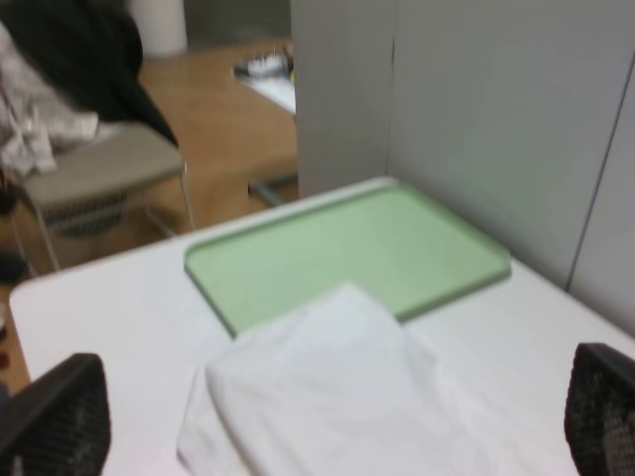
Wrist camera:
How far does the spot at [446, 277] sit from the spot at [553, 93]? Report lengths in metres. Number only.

0.241

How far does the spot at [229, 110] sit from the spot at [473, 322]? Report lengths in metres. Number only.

2.639

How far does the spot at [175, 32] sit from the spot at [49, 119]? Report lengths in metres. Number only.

2.047

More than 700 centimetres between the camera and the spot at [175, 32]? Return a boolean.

false

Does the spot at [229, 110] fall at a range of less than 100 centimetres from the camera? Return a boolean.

false

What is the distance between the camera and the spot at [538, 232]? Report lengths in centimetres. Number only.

69.8

